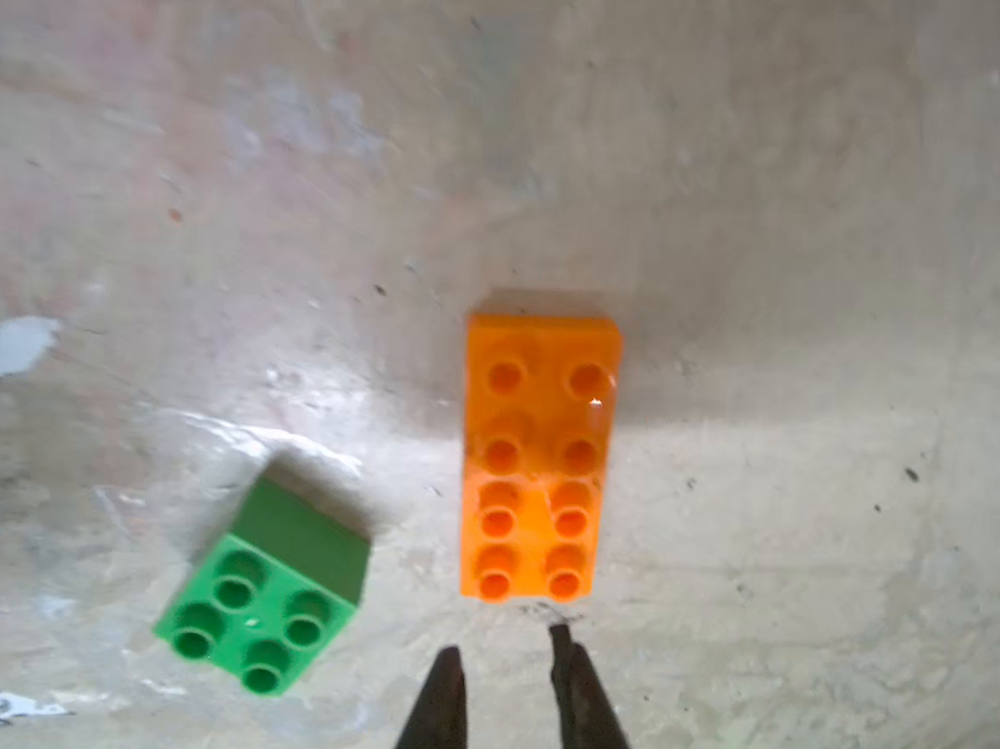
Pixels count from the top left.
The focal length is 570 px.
Sweeping across the picture rightward, which of the green square brick at (265, 603) or the orange brick at (541, 364) gets touched last? the orange brick
A tight bounding box around the orange brick at (541, 364) must grow to also include the green square brick at (265, 603). Which side edge has to be pushed outward, the left or right one? left
To drag a selection box from the center of the orange brick at (541, 364) to the center of the green square brick at (265, 603) in top-origin pixel coordinates, would the y displacement be positive or negative? positive
If someone viewed this photo upside down, would the green square brick at (265, 603) look lower than the orange brick at (541, 364) to them? no
